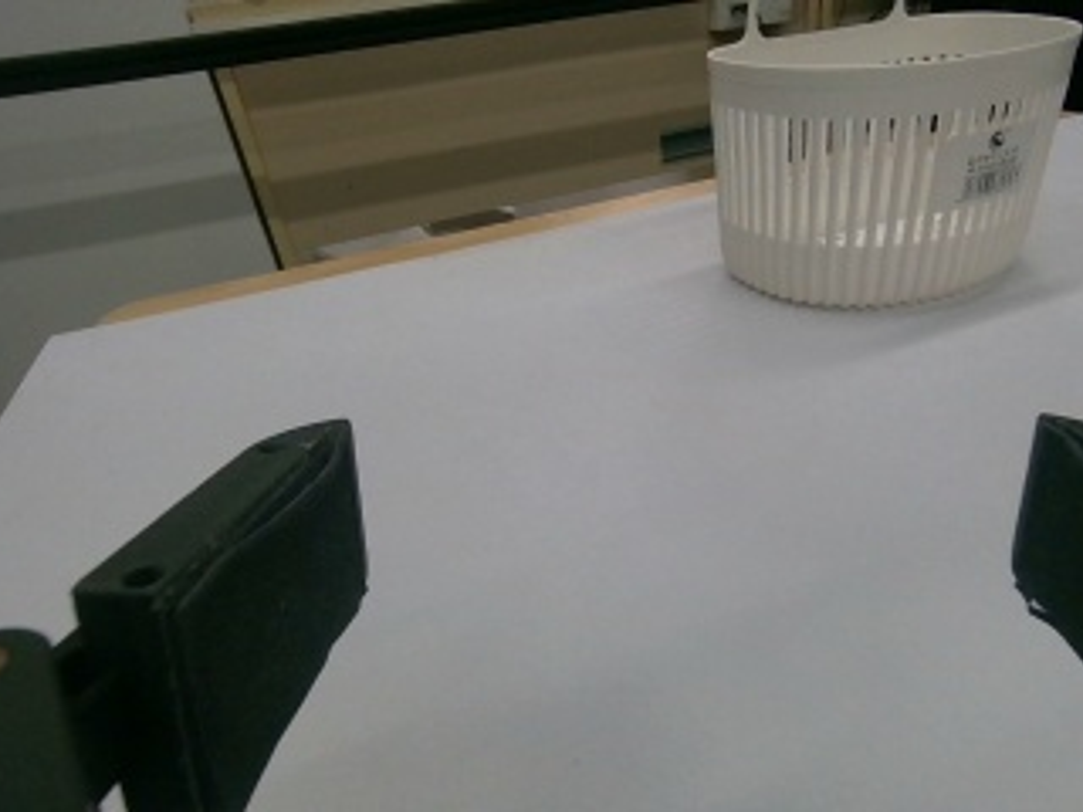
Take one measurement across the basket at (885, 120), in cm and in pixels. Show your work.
True size ≈ 13.7 cm
Opposite edges: (715, 153), (1047, 153)
Size in pixels = 1047 - 715 = 332 px
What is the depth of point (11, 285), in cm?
120.4
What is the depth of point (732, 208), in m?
0.332
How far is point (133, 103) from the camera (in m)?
1.155
